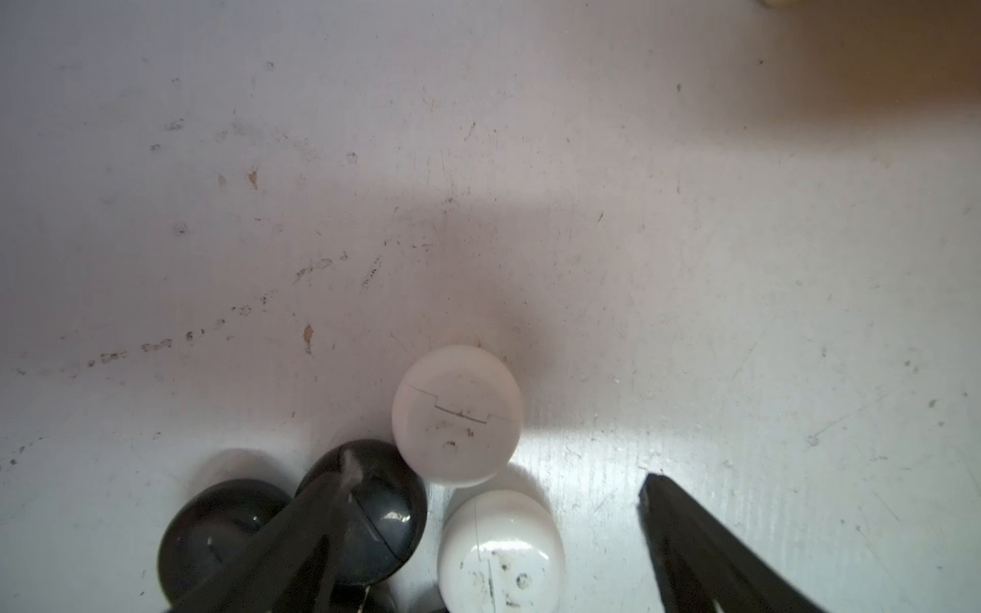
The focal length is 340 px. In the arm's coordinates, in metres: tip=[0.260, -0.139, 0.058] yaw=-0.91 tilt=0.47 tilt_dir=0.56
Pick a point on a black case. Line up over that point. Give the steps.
Black case: at (371, 510)
Where the gripper would land: (488, 453)
Error right in the picture ≈ -0.042 m
Error up in the picture ≈ -0.019 m
Picture right, in the arm's axes = (cos(yaw), sin(yaw)) = (cos(-0.91), sin(-0.91)) = (0.614, -0.790)
Picture up, in the arm's axes = (-sin(yaw), cos(yaw)) = (0.790, 0.614)
Move = error right × picture right + error up × picture up = -0.042 × (0.614, -0.790) + (-0.019) × (0.790, 0.614) = (-0.041, 0.022) m
Target = tip + move = (0.260, -0.139) + (-0.041, 0.022) = (0.219, -0.117) m
Distance to move = √((-0.041)² + 0.022²) = 0.047 m
Lined up to begin with (within 0.02 m)? 0.047 ≥ 0.02, so no
